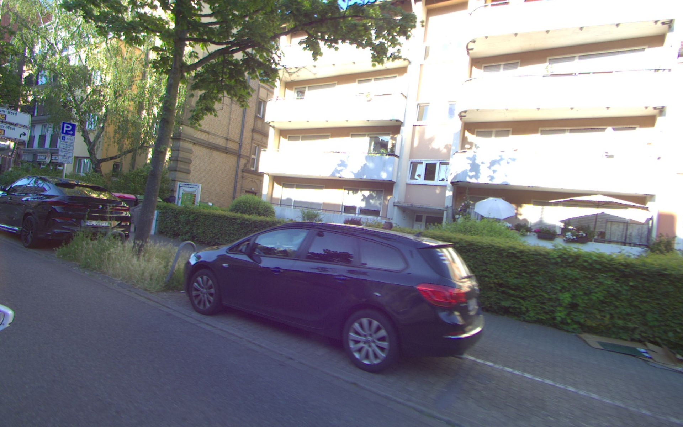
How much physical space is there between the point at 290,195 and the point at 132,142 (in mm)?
9073

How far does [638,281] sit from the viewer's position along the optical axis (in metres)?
6.18

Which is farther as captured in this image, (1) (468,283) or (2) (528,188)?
(2) (528,188)

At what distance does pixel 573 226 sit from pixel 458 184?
4.46 m

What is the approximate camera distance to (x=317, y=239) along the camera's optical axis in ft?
14.9

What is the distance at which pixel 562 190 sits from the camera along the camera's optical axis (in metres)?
13.0

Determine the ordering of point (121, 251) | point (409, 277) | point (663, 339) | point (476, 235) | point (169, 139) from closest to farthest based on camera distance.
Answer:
point (409, 277) < point (663, 339) < point (121, 251) < point (169, 139) < point (476, 235)

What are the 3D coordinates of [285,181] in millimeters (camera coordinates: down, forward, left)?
(-2348, 20492, 3354)

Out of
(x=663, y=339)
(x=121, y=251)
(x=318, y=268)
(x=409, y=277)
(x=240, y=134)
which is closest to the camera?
(x=409, y=277)

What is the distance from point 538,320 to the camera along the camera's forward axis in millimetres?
7080

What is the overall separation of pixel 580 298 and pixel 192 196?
1378 centimetres

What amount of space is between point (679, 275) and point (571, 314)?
1.73 metres

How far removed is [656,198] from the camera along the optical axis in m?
11.6

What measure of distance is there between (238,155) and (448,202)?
16.0 meters

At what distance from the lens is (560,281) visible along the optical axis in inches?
267

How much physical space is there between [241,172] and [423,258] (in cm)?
2321

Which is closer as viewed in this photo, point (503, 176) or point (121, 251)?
point (121, 251)

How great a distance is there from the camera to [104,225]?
8592mm

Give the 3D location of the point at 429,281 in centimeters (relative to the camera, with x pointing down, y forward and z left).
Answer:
(59, 368, -91)

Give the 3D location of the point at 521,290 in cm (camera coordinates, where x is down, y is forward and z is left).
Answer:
(134, 721, -366)

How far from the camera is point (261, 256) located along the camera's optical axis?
184 inches

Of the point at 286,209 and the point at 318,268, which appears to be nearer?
the point at 318,268

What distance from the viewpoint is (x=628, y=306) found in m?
6.26
